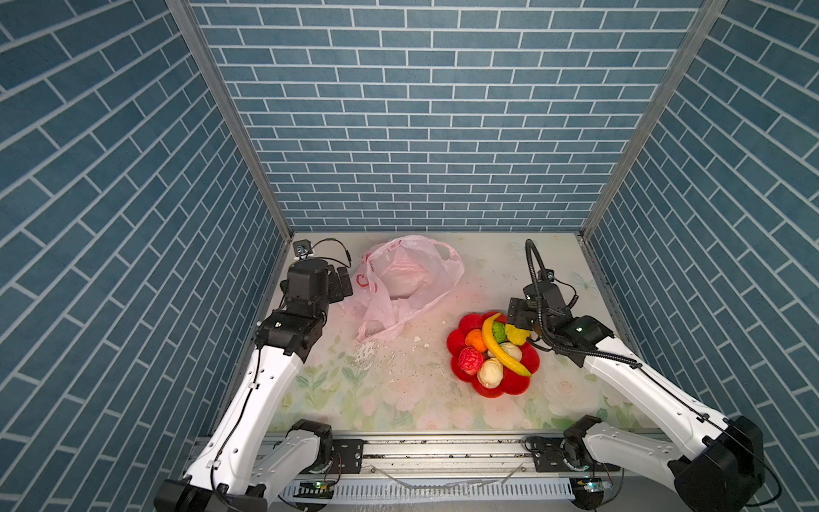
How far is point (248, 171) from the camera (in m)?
1.009
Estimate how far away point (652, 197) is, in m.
0.924
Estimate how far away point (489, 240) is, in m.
1.225
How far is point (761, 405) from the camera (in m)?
0.624
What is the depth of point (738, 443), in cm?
40.0
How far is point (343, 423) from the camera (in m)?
0.802
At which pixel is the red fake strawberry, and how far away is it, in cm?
(470, 359), 83.3 cm
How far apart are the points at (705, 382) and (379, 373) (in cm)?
80.9
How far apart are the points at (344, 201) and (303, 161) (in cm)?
19.9
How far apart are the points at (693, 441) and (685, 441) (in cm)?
1.3
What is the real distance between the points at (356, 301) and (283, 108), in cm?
59.0
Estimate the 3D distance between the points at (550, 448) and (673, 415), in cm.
40.4
